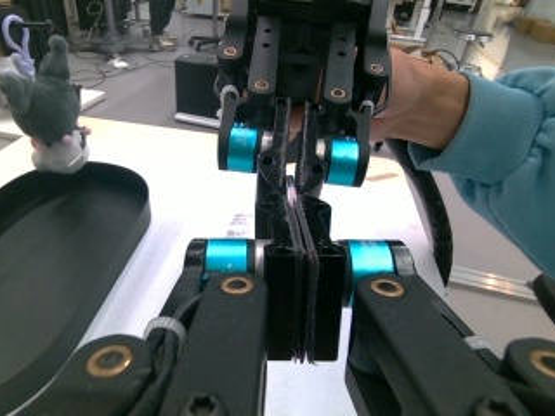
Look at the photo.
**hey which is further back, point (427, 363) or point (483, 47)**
point (483, 47)

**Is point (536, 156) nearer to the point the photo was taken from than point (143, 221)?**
yes

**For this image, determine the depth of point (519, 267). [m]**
around 1.418 meters

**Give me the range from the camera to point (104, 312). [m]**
around 0.298 meters

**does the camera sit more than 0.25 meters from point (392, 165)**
yes

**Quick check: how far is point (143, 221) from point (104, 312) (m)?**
around 0.102 meters

